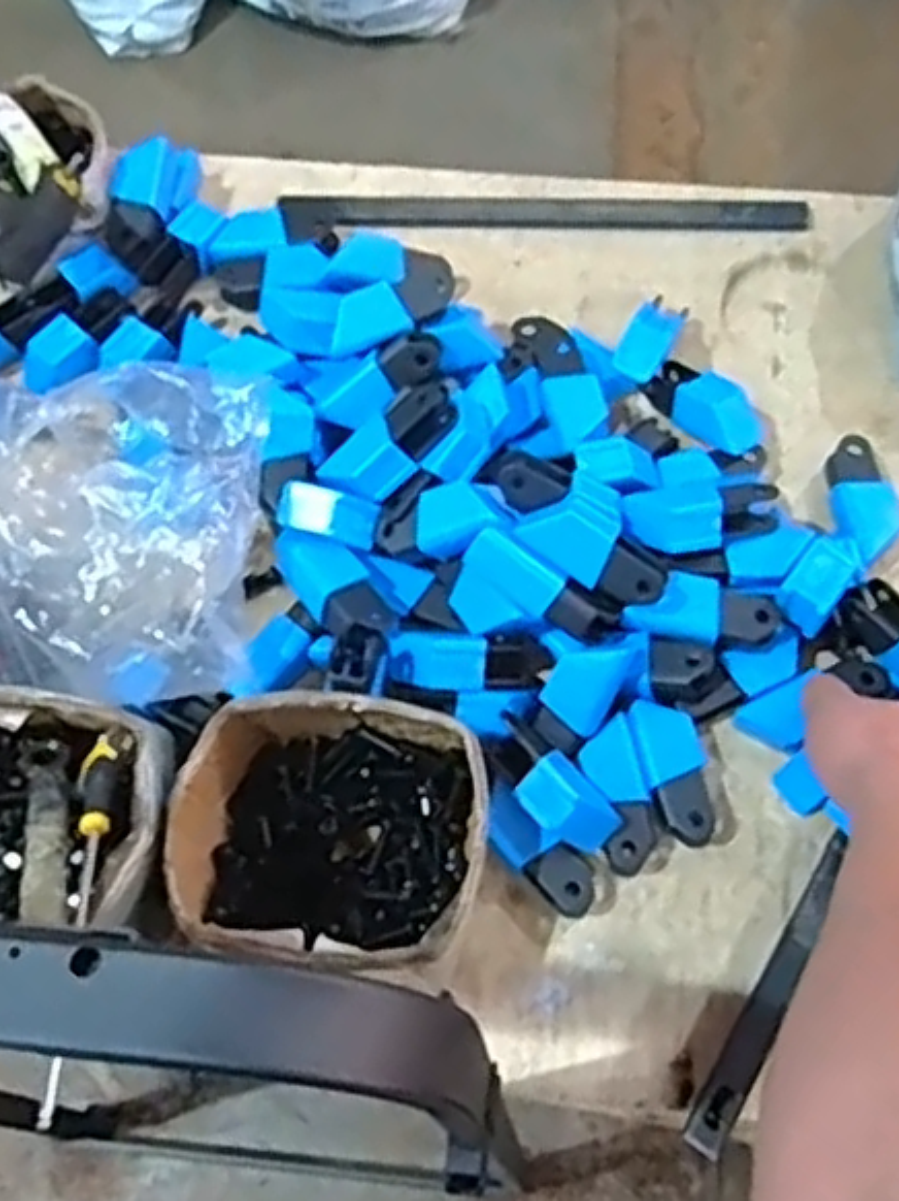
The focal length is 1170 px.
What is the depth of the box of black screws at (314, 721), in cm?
62.7
